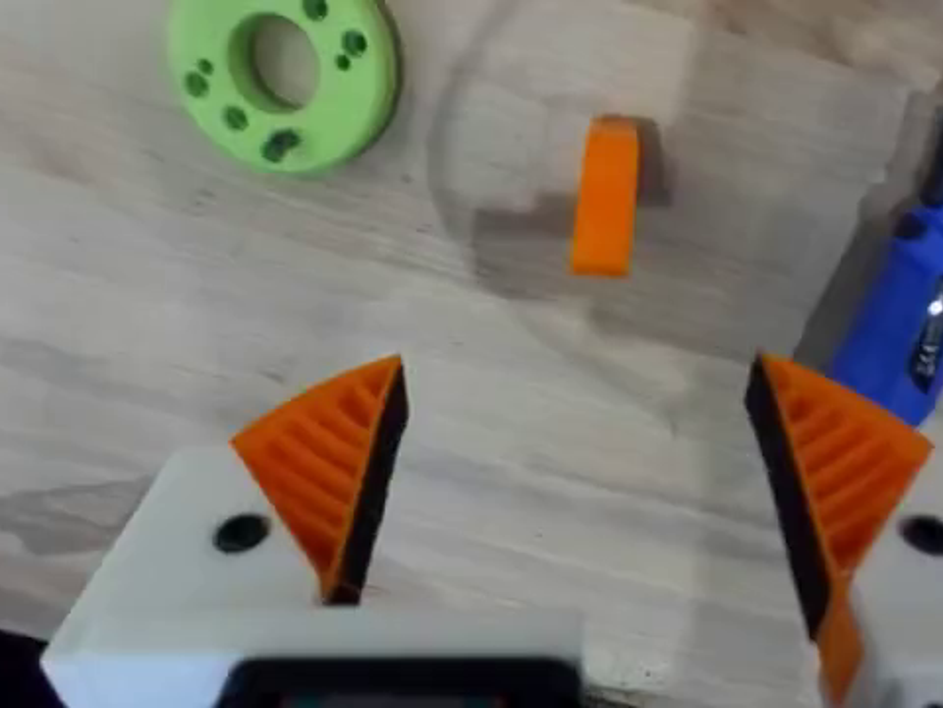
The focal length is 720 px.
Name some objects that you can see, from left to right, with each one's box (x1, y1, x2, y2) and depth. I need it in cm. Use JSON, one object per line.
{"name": "green ring disc", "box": [167, 0, 399, 173], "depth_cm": 28.7}
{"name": "orange rectangular block", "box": [572, 118, 640, 277], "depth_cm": 24.3}

